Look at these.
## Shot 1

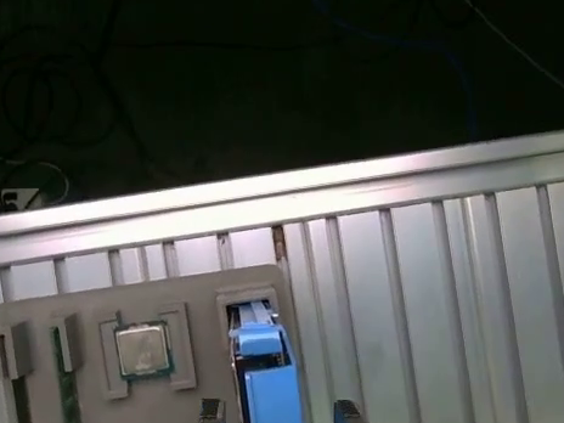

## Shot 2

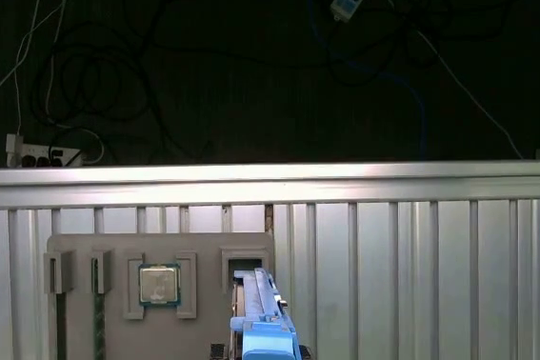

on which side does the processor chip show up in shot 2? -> left
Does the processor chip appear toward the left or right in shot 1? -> left
